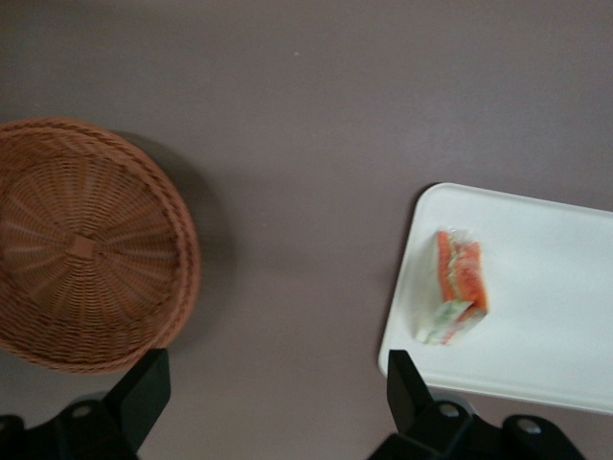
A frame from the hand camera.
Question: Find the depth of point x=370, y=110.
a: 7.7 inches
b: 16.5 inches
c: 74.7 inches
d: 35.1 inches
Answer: b: 16.5 inches

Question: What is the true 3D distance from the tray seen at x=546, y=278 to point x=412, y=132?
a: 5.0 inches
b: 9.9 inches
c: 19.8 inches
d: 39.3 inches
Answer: b: 9.9 inches

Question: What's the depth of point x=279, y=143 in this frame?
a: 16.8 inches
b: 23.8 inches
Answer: a: 16.8 inches

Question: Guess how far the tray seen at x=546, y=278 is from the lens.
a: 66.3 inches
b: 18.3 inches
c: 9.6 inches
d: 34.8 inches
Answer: b: 18.3 inches

